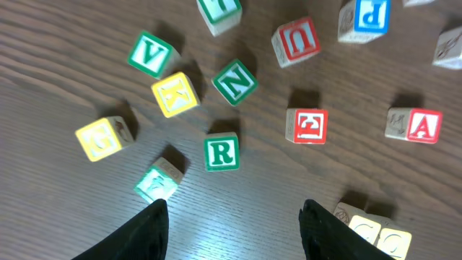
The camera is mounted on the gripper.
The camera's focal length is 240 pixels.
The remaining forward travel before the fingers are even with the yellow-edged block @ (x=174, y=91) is 121 mm.
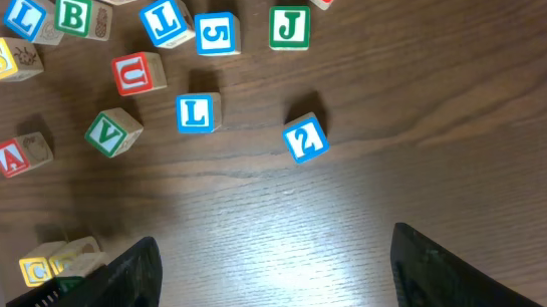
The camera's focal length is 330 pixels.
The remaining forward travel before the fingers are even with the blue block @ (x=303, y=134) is 164 mm.
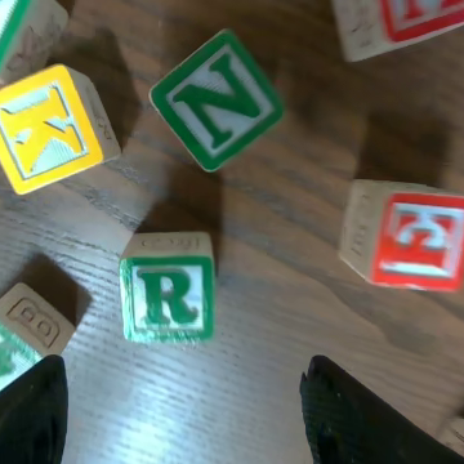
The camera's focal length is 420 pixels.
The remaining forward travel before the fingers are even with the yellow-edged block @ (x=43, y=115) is 53 mm.
